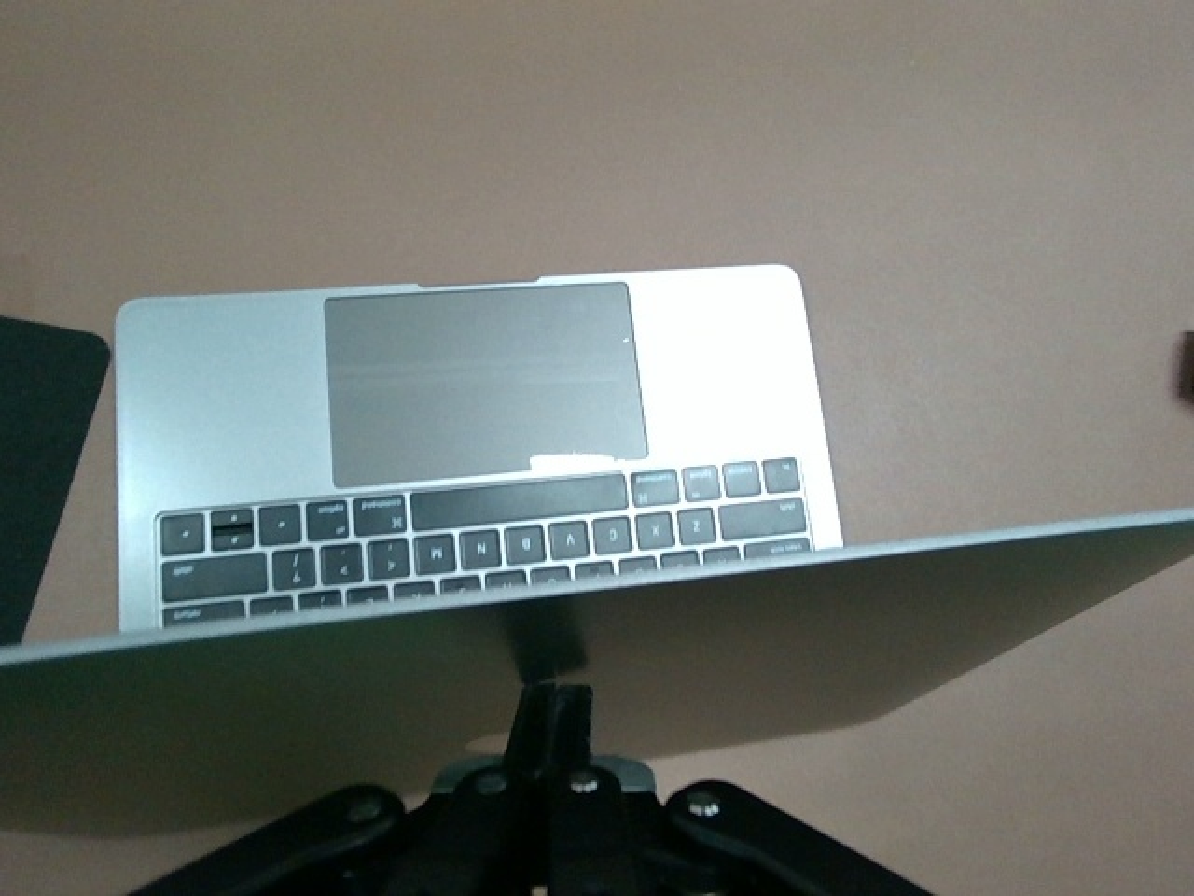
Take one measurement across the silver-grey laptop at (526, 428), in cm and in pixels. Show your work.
True span ≈ 30.3 cm
Endpoints: (117, 466), (820, 402)
Apparent span = √((820 − 117)² + (466 − 402)²) = 706 px
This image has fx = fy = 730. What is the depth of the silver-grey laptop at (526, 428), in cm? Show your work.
Distance = focal length × true span / apparent span = 730 × 30.3 / 706 = 31.3 cm
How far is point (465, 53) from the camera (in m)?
0.35
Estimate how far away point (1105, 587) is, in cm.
17.3
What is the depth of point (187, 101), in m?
0.33
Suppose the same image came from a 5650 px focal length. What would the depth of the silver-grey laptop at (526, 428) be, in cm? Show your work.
Distance = focal length × true span / apparent span = 5650 × 30.3 / 706 = 242.5 cm
